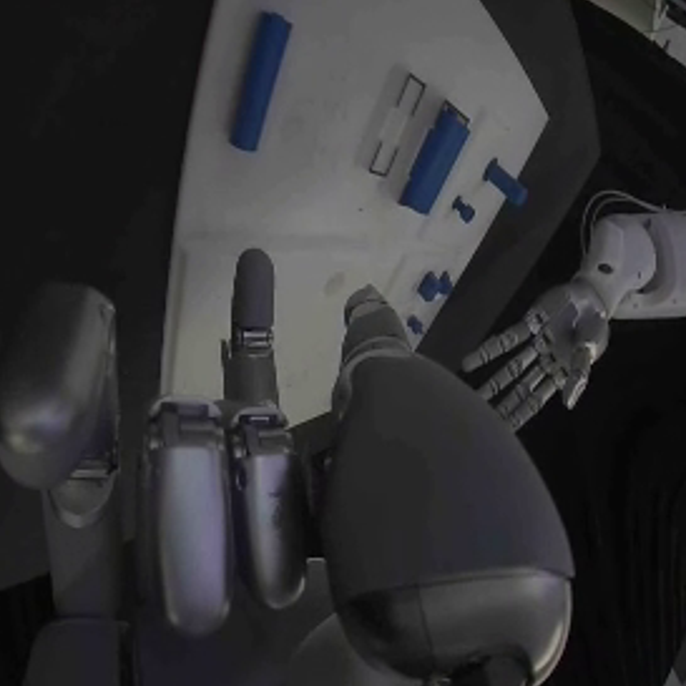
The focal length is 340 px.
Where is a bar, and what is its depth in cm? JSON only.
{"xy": [262, 79], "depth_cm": 12.1}
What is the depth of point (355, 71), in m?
0.158
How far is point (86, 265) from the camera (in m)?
0.147
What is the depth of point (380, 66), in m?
0.163
